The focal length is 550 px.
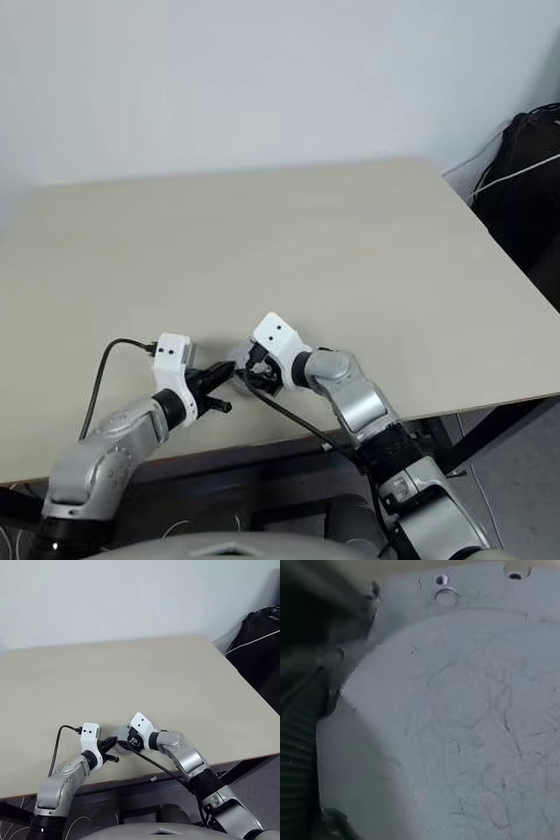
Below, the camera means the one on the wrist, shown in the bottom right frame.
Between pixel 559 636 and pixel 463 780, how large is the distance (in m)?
0.032

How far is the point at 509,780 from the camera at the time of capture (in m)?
0.085

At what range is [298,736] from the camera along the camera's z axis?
0.265ft

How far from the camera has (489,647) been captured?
3.81 inches

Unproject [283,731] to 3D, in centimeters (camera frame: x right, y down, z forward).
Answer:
(-1.8, 0.4, 7.5)

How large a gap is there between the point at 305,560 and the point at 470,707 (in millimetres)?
37

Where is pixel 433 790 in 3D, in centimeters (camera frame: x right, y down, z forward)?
(0.2, 1.3, 8.5)

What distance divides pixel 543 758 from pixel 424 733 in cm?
1.9

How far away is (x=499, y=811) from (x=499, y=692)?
2.0cm

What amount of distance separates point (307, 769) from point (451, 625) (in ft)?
0.120

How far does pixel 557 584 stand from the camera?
4.37 inches

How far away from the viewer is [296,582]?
3.31 inches

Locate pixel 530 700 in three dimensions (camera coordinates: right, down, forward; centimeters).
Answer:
(1.8, 0.0, 9.2)

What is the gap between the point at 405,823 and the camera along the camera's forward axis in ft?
0.270

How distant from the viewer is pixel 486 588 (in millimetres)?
111

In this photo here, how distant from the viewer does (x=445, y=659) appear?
3.77 inches

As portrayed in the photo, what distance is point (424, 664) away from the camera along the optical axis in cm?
9.5

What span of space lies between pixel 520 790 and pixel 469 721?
1.3 cm
